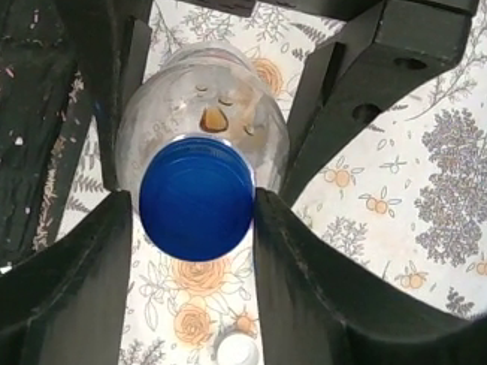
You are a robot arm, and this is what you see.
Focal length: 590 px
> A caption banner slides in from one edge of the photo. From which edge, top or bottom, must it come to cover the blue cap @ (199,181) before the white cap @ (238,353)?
top
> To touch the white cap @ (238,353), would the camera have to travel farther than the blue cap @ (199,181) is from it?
yes
